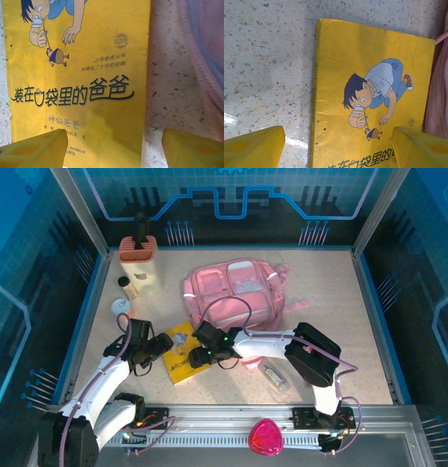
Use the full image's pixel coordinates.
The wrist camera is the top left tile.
* **measured distance the book @ (80, 87) to pixel (80, 102):** 11 mm.
* **distance pixel (94, 28) to pixel (213, 9):** 77 mm.
* **lens-to-book @ (80, 87) distance:** 107 mm.
* **pixel (181, 132) distance to camera:** 82 mm.
* **camera-to-pixel (211, 127) distance:** 90 mm.
* **pixel (186, 82) observed depth:** 93 mm.
